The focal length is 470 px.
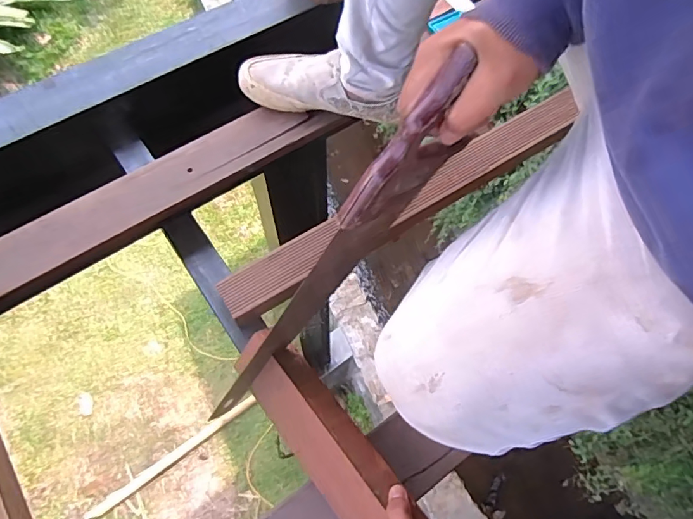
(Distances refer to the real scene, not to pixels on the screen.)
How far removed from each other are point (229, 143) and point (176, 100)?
27.6 centimetres

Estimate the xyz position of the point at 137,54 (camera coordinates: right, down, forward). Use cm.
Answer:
(-36.3, -35.7, 81.9)

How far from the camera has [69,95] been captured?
786 mm

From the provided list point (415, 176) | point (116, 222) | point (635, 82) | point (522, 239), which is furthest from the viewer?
point (116, 222)

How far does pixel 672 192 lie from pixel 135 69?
83.6cm

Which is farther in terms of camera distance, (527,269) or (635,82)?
(527,269)

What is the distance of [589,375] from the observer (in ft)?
0.99

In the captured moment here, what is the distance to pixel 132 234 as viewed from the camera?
0.69m

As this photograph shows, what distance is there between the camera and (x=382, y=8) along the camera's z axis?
55.7 centimetres

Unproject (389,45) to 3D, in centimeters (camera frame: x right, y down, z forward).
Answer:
(5.6, -28.1, 61.8)

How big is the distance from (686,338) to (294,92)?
608 mm

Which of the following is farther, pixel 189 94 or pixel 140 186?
pixel 189 94

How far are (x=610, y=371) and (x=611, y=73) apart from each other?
0.18 metres

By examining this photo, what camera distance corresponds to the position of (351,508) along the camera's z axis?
1.629ft

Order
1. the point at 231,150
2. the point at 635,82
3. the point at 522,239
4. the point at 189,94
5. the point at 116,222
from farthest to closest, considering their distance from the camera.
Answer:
the point at 189,94 → the point at 231,150 → the point at 116,222 → the point at 522,239 → the point at 635,82

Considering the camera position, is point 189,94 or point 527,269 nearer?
point 527,269

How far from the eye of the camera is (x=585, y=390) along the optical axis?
0.31 meters

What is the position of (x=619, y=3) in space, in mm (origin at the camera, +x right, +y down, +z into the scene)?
(145, -136, 250)

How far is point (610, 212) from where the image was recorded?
32.2 cm

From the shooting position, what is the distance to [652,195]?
0.777ft

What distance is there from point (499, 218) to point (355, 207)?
11.6 cm

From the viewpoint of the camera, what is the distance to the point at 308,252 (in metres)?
0.70

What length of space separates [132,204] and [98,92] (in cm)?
26.1
